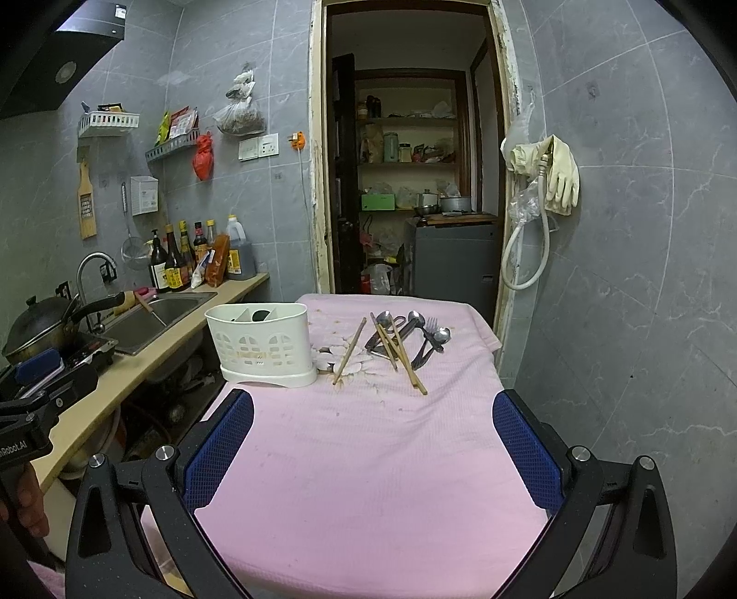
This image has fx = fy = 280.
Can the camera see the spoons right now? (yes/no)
Yes.
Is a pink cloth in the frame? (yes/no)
Yes.
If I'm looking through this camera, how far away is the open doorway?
84.2 in.
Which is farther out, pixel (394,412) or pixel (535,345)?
Pixel (535,345).
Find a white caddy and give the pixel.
(263,343)
